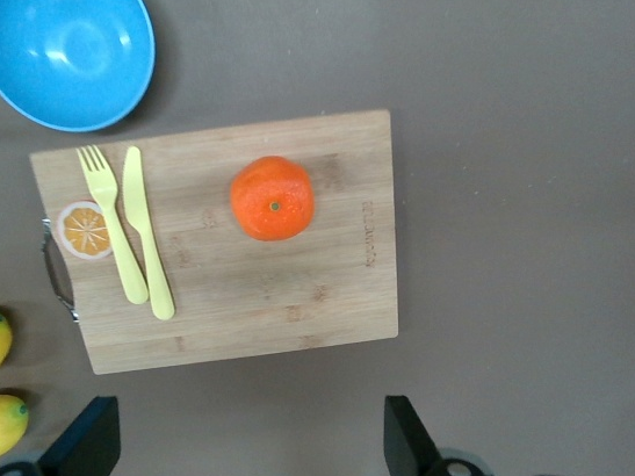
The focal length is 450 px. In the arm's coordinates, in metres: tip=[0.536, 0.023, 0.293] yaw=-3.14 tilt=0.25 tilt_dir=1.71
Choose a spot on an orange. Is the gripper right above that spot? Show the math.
Orange: at (271, 190)
Spot straight below the gripper: (258, 222)
Error right in the image ≈ 0.012 m
Error up in the image ≈ 0.025 m
Image right, in the arm's axes = (cos(yaw), sin(yaw)) = (cos(-3.14), sin(-3.14)) = (-1.000, -0.002)
Image up, in the arm's axes = (-sin(yaw), cos(yaw)) = (0.002, -1.000)
Move = error right × image right + error up × image up = 0.012 × (-1.000, -0.002) + 0.025 × (0.002, -1.000) = (-0.012, -0.025) m
New position = tip + move = (0.536, 0.023) + (-0.012, -0.025) = (0.524, -0.002) m
Distance to move = √((-0.012)² + (-0.025)²) = 0.028 m
Lined up (within 0.02 m)? 0.028 ≥ 0.02, so no
